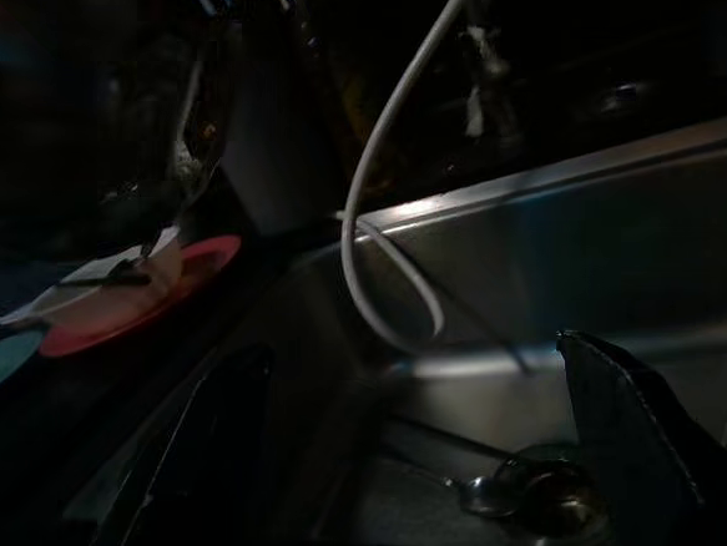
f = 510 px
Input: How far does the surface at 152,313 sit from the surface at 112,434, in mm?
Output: 132
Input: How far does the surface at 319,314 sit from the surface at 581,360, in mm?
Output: 454
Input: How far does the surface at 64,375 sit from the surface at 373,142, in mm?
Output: 327
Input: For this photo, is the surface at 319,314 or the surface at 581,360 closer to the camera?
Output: surface at 581,360
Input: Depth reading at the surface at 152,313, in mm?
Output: 470
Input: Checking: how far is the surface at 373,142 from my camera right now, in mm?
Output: 391
